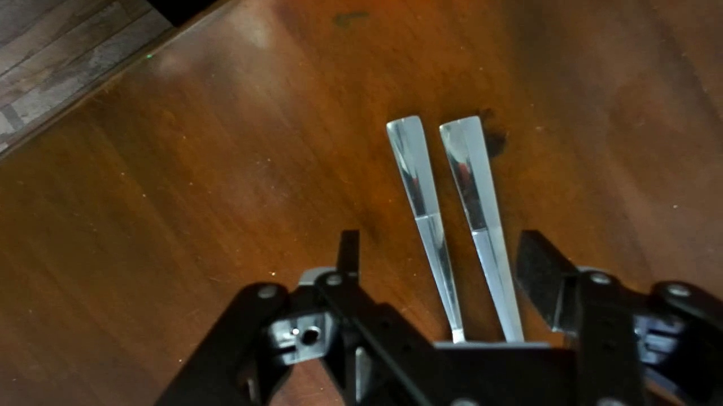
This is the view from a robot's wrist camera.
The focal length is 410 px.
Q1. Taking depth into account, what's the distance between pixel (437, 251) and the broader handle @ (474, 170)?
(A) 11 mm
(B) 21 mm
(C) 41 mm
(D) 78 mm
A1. C

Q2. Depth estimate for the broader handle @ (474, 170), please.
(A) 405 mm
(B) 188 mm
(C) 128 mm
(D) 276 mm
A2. B

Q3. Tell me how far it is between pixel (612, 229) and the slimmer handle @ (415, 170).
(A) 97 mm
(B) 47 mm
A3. A

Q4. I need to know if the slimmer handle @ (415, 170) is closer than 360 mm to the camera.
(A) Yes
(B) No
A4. A

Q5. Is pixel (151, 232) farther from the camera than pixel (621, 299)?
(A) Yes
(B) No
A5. A

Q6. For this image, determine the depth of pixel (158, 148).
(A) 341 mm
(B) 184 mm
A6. B

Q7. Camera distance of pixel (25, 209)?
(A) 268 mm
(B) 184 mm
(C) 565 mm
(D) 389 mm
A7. B

